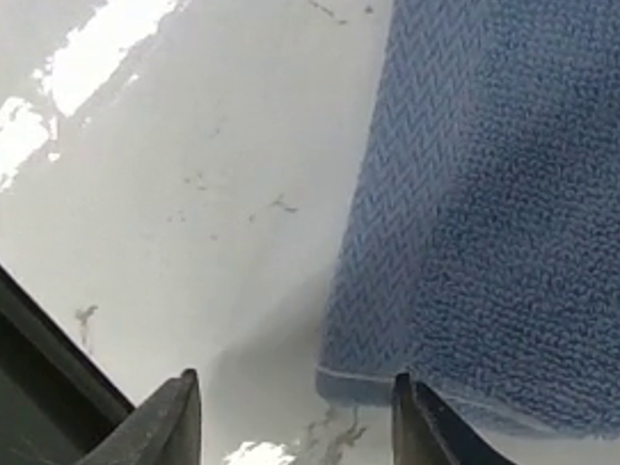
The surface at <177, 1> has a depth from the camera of 150 mm.
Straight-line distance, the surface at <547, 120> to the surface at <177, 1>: 63 mm.
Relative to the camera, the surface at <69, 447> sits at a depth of 166 mm.
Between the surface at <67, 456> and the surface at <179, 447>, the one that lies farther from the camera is the surface at <67, 456>.
